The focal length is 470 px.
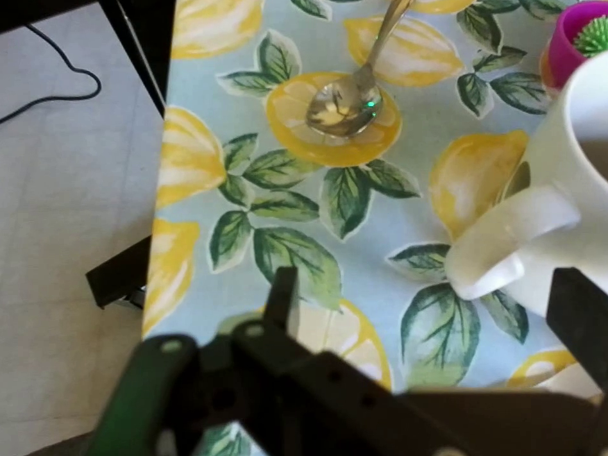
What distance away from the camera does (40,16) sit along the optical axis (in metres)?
0.44

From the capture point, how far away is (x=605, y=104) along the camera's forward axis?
0.19 metres

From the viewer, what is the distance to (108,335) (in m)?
0.97

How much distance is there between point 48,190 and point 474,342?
1.14 m

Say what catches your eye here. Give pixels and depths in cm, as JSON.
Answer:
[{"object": "white mug", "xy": [598, 234], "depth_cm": 15.5}, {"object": "printed lemon slice", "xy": [287, 119], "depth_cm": 27.8}, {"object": "metal spoon", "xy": [349, 103], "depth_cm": 25.9}, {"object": "magenta cup", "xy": [560, 54], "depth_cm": 26.6}, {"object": "lemon-print tablecloth", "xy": [367, 254], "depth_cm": 23.7}]

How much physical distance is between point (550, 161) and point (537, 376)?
0.340 ft

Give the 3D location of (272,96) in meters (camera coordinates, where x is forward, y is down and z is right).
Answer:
(0.287, -0.080, -0.018)

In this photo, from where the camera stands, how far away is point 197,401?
112mm

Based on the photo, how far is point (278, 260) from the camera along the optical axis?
236 millimetres

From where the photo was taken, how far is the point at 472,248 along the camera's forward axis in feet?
0.56

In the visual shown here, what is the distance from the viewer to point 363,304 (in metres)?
0.23

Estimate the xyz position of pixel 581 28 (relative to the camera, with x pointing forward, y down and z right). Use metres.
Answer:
(0.273, -0.121, 0.168)

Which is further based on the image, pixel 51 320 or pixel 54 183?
pixel 54 183

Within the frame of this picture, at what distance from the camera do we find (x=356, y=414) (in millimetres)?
80

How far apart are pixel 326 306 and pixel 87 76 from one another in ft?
4.20

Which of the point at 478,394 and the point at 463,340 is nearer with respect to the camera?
the point at 478,394

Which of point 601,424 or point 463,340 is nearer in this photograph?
point 601,424

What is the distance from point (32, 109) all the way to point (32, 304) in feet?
1.72
